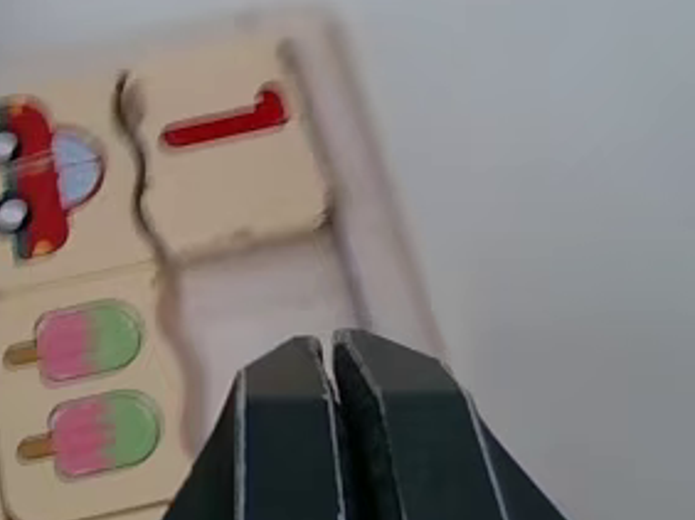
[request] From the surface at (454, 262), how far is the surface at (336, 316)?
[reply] Taking depth into account, the surface at (454, 262) and the surface at (336, 316) are 0.021m apart.
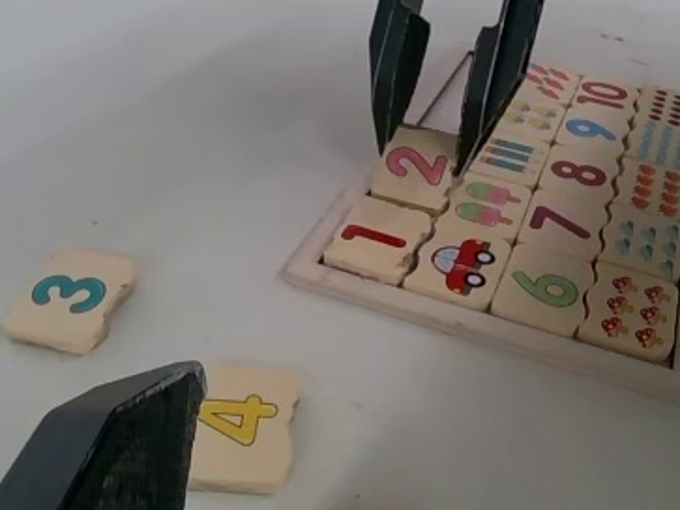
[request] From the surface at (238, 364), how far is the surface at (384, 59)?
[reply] Taking depth into account, the surface at (238, 364) and the surface at (384, 59) are 0.126m apart.
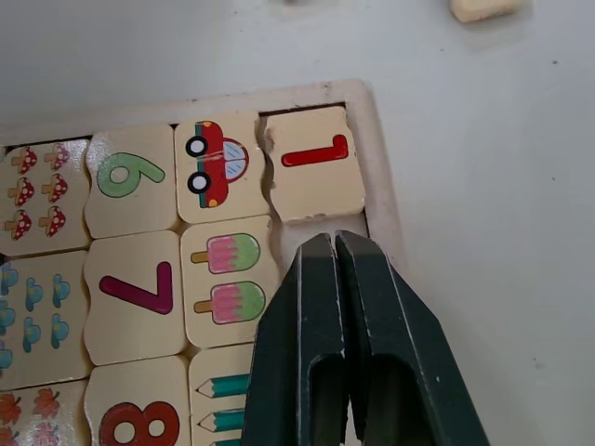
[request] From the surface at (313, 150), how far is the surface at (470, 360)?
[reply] Taking depth into account, the surface at (313, 150) and the surface at (470, 360) are 0.077m apart.
